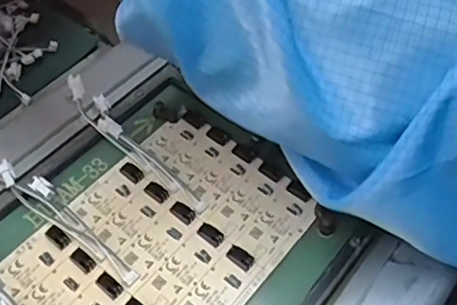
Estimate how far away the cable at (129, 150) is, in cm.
38.2
